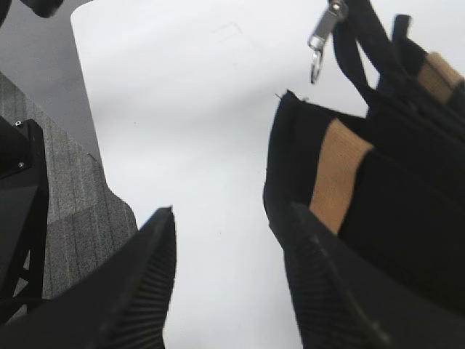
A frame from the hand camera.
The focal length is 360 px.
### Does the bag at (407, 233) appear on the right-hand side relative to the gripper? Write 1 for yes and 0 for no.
1

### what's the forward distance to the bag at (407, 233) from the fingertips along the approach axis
6.7 cm

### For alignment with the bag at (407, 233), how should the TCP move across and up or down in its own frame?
10.2 cm right / 4.9 cm down

